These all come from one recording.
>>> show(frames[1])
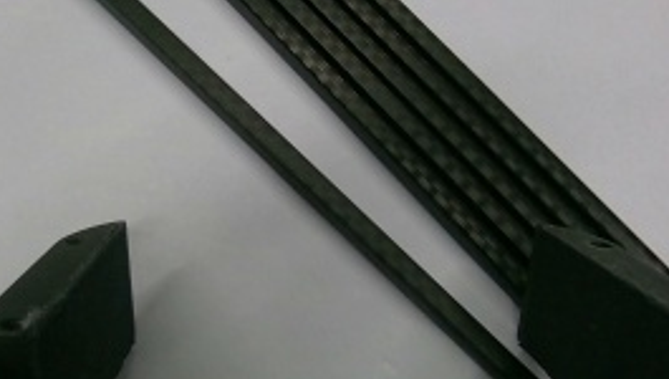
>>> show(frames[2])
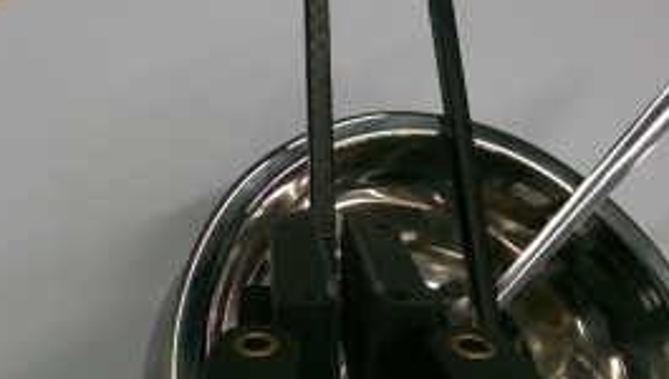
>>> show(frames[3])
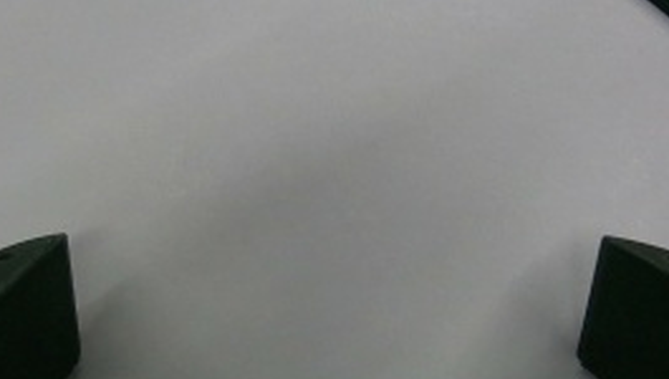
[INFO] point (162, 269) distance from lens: 4.1 inches
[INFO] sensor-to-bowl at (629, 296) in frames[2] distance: 6.3 inches
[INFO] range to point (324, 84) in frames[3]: 4.8 inches
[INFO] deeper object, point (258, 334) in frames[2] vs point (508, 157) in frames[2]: point (508, 157) in frames[2]
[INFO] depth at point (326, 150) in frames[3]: 4.5 inches
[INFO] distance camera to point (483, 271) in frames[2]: 5.2 inches
